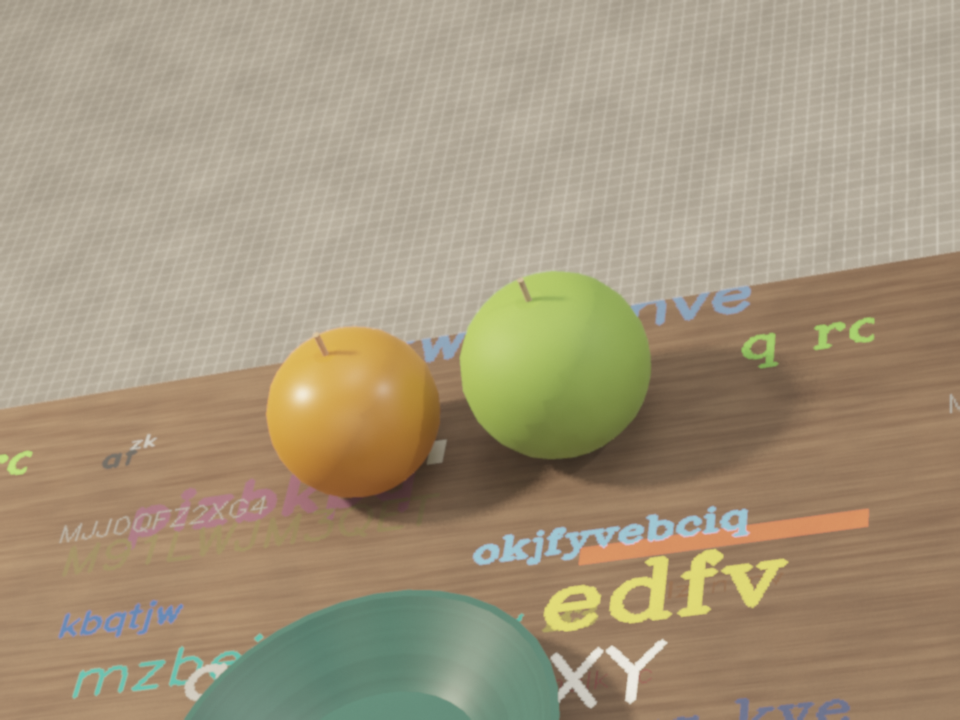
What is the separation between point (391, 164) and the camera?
7.953ft

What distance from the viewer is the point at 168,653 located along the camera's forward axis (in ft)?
3.30

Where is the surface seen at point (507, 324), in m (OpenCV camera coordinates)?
(0.010, -0.013, 0.979)

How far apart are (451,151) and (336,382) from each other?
142.6 cm

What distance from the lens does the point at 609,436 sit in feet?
3.25

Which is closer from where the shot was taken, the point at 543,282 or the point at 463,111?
the point at 543,282

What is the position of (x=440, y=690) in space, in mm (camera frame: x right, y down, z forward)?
(-14, 117, 936)

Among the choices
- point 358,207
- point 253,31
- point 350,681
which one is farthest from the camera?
point 253,31

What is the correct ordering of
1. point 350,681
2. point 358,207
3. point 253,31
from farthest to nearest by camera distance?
point 253,31
point 358,207
point 350,681

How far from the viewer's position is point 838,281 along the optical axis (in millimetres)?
1039

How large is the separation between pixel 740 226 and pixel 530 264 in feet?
0.60

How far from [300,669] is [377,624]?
0.106 ft

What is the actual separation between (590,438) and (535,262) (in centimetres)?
126.5

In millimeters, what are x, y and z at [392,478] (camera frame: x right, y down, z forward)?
(-34, 45, 1010)

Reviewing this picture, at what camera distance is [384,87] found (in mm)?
2525

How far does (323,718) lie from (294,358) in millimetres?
147

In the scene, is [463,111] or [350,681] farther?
[463,111]

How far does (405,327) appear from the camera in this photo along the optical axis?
7.333 feet

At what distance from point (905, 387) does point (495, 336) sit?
0.15m

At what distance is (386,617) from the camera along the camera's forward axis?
37.54 inches

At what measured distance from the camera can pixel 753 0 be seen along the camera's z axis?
243.1 cm

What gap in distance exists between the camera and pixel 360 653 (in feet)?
3.13
